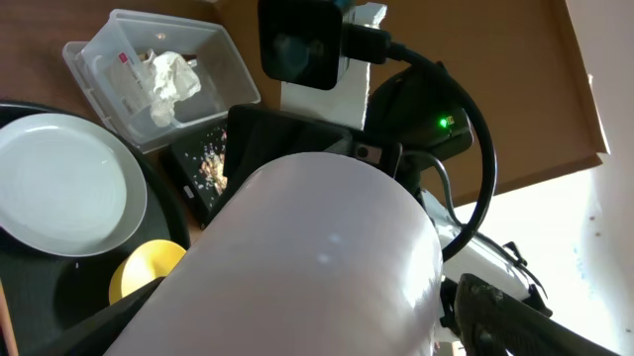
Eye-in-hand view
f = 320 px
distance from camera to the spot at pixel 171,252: 467 mm
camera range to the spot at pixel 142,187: 482 mm
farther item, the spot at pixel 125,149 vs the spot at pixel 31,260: the spot at pixel 125,149
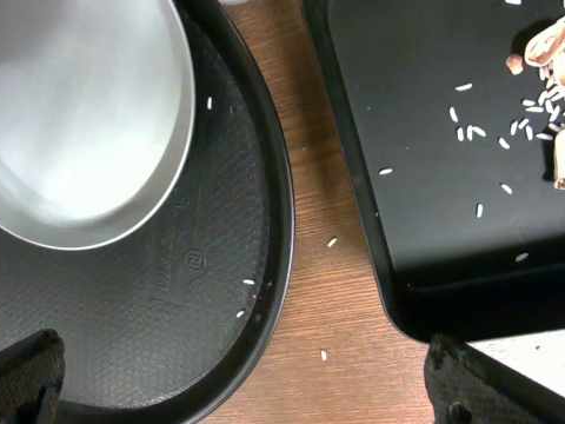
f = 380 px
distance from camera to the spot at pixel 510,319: 189 mm
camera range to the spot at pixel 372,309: 231 mm
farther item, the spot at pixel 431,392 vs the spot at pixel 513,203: the spot at pixel 513,203
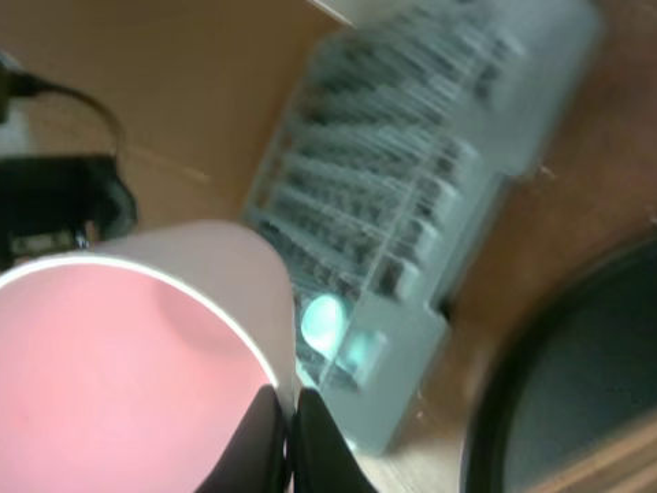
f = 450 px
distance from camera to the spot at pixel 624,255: 324 mm
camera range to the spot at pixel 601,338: 324 mm
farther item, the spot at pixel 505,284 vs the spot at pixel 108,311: the spot at pixel 505,284
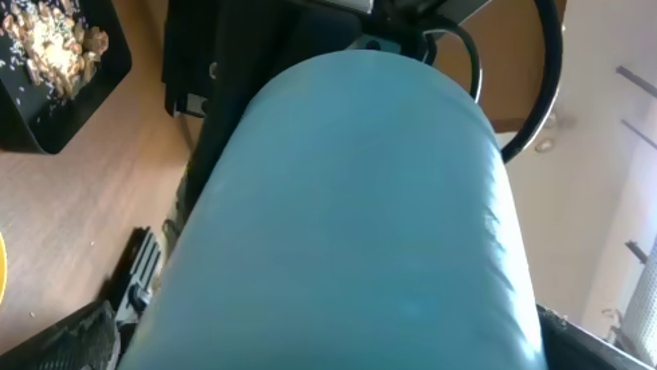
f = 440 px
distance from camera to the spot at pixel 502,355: 64 mm
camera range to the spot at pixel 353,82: 100 mm
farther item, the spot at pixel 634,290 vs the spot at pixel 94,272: the spot at pixel 634,290
